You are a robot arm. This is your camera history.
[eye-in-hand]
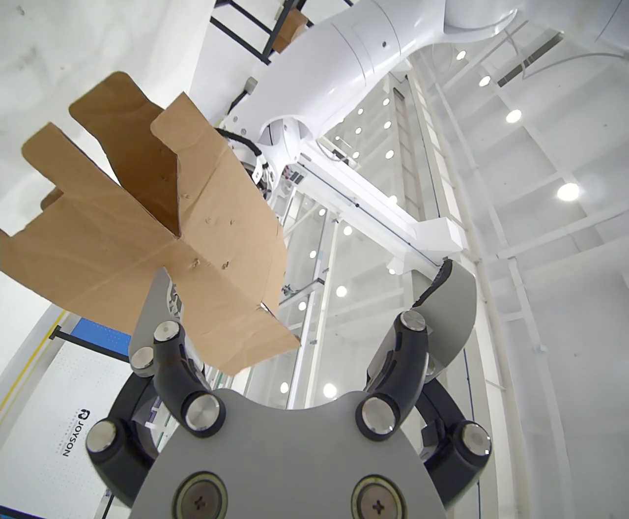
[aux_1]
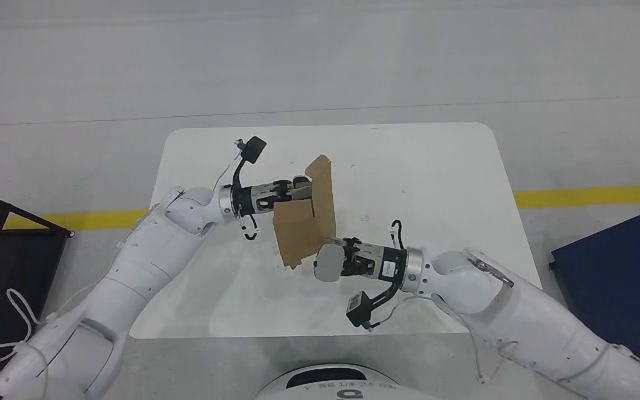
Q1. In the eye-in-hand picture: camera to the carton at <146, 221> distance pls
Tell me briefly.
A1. Approximately 0.12 meters.

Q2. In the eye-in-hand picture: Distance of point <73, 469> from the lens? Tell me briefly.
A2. Its depth is about 1.70 meters.

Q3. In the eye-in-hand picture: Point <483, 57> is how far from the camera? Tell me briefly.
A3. 4.40 meters, roughly.

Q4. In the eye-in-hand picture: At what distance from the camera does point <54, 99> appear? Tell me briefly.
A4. Roughly 0.21 meters from the viewpoint.

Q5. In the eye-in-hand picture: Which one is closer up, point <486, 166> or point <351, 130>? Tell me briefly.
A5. It looks like point <486, 166> is nearer.

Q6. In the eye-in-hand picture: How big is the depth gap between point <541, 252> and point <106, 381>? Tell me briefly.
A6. 0.72 meters, approximately.

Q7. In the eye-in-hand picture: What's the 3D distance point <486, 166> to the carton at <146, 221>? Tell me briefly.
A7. They're about 5.18 meters apart.

